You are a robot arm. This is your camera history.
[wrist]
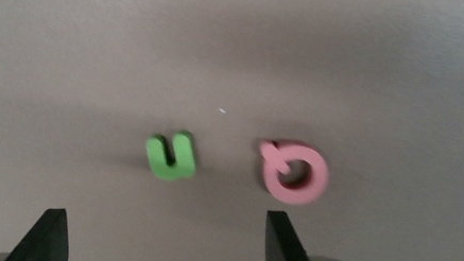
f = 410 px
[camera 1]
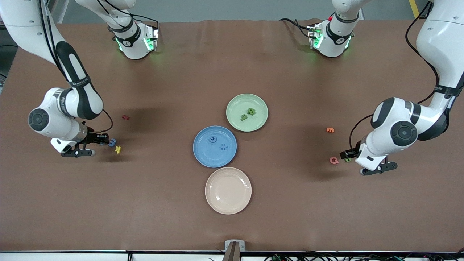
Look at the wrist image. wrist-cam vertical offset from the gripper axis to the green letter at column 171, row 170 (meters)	up 0.01
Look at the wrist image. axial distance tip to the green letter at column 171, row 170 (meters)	0.06
